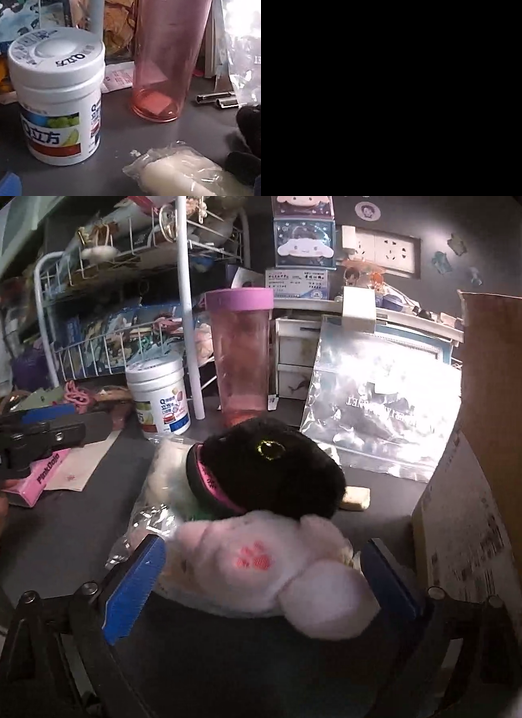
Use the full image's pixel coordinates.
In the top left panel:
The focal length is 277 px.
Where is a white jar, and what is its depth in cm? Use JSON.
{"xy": [58, 97], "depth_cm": 17.8}
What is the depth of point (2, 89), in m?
0.28
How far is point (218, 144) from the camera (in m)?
0.26
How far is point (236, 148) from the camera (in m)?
0.26
